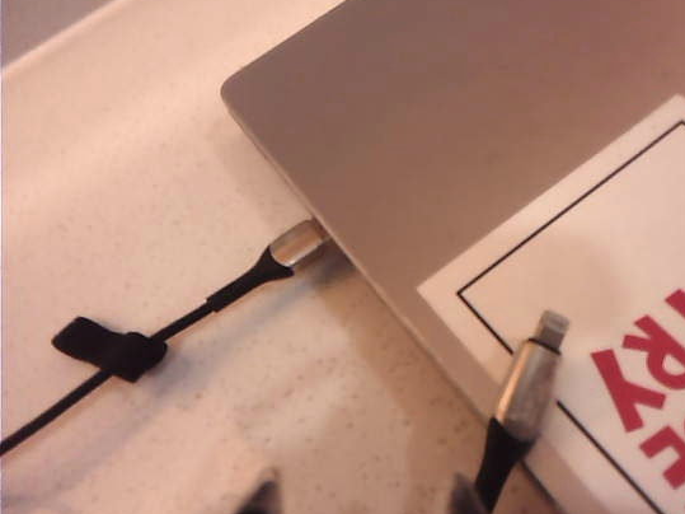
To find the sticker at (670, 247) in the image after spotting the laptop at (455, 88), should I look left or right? right
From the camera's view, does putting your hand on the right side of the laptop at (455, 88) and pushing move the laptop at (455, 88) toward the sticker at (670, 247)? no
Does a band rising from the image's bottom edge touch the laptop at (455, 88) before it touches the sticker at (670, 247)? no
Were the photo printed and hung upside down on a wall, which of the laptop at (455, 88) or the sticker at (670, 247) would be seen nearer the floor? the laptop
